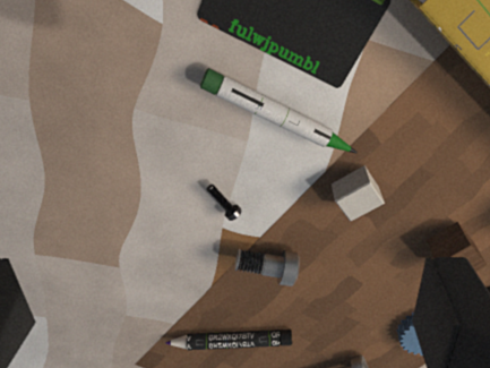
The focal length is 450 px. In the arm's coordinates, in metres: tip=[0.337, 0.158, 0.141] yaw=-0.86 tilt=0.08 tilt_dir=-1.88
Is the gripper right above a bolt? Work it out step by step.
Bolt: at (224, 203)
Going straight down, the gripper lands at: (244, 74)
Error right in the picture ≈ -0.017 m
Error up in the picture ≈ -0.081 m
Picture right, in the arm's axes = (cos(yaw), sin(yaw)) = (cos(-0.86), sin(-0.86)) = (0.652, -0.758)
Picture up, in the arm's axes = (-sin(yaw), cos(yaw)) = (0.758, 0.652)
Move = error right × picture right + error up × picture up = -0.017 × (0.652, -0.758) + (-0.081) × (0.758, 0.652) = (-0.072, -0.040) m
Goal = tip + move = (0.337, 0.158) + (-0.072, -0.040) = (0.265, 0.118) m
Length of the move = √((-0.072)² + (-0.040)²) = 0.082 m
Lined up (within 0.02 m)? 0.082 ≥ 0.02, so no
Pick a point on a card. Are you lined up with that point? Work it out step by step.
Card: at (293, 6)
Going straight down, the gripper lands at: (244, 74)
Error right in the picture ≈ 0.027 m
Error up in the picture ≈ 0.036 m
Picture right, in the arm's axes = (cos(yaw), sin(yaw)) = (cos(-0.86), sin(-0.86)) = (0.652, -0.758)
Picture up, in the arm's axes = (-sin(yaw), cos(yaw)) = (0.758, 0.652)
Move = error right × picture right + error up × picture up = 0.027 × (0.652, -0.758) + 0.036 × (0.758, 0.652) = (0.045, 0.003) m
Goal = tip + move = (0.337, 0.158) + (0.045, 0.003) = (0.382, 0.161) m
Length of the move = √(0.045² + 0.003²) = 0.045 m
Lined up (within 0.02 m)? 0.045 ≥ 0.02, so no
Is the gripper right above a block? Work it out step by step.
Block: at (357, 194)
Going straight down, the gripper lands at: (244, 74)
Error right in the picture ≈ 0.066 m
Error up in the picture ≈ -0.067 m
Picture right, in the arm's axes = (cos(yaw), sin(yaw)) = (cos(-0.86), sin(-0.86)) = (0.652, -0.758)
Picture up, in the arm's axes = (-sin(yaw), cos(yaw)) = (0.758, 0.652)
Move = error right × picture right + error up × picture up = 0.066 × (0.652, -0.758) + (-0.067) × (0.758, 0.652) = (-0.008, -0.094) m
Goal = tip + move = (0.337, 0.158) + (-0.008, -0.094) = (0.329, 0.064) m
Length of the move = √((-0.008)² + (-0.094)²) = 0.094 m
Lined up (within 0.02 m)? 0.094 ≥ 0.02, so no
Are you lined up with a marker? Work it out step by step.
Marker: at (271, 110)
Going straight down, the gripper lands at: (244, 74)
Error right in the picture ≈ 0.015 m
Error up in the picture ≈ -0.015 m
Picture right, in the arm's axes = (cos(yaw), sin(yaw)) = (cos(-0.86), sin(-0.86)) = (0.652, -0.758)
Picture up, in the arm's axes = (-sin(yaw), cos(yaw)) = (0.758, 0.652)
Move = error right × picture right + error up × picture up = 0.015 × (0.652, -0.758) + (-0.015) × (0.758, 0.652) = (-0.002, -0.021) m
Goal = tip + move = (0.337, 0.158) + (-0.002, -0.021) = (0.335, 0.137) m
Length of the move = √((-0.002)² + (-0.021)²) = 0.021 m
Lined up (within 0.02 m)? 0.021 ≥ 0.02, so no
